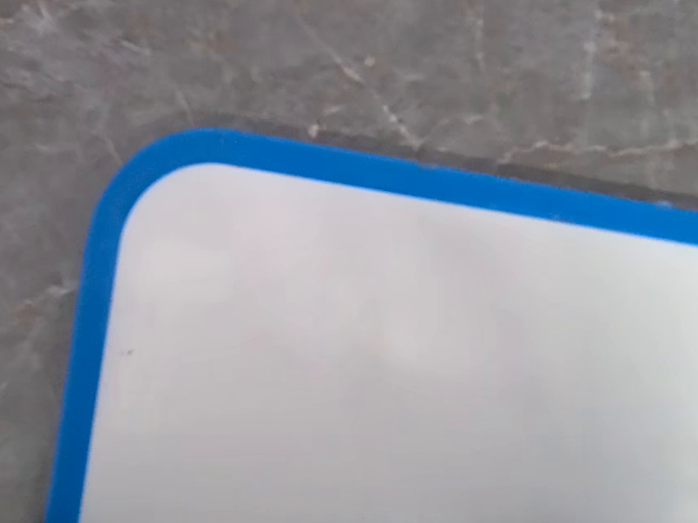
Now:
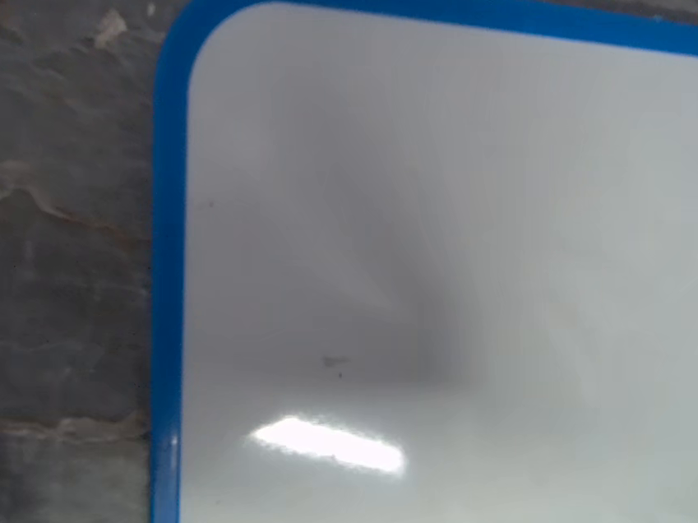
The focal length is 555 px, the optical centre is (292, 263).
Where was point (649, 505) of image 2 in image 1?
out of view
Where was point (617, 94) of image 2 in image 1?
out of view
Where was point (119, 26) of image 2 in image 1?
out of view
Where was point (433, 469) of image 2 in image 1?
out of view
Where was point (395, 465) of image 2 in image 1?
out of view
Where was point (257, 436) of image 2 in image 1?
out of view
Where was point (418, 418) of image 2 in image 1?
out of view
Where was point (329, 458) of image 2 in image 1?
out of view
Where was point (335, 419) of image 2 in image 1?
out of view
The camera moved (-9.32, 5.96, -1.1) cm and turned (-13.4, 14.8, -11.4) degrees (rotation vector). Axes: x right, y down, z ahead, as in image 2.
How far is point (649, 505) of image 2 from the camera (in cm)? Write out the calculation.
Match in image 1: out of view, so can't triangulate
Depth by eye ≈ 15.3 cm
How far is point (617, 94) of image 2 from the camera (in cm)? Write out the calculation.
Match in image 1: out of view, so can't triangulate
Depth by eye ≈ 11.8 cm
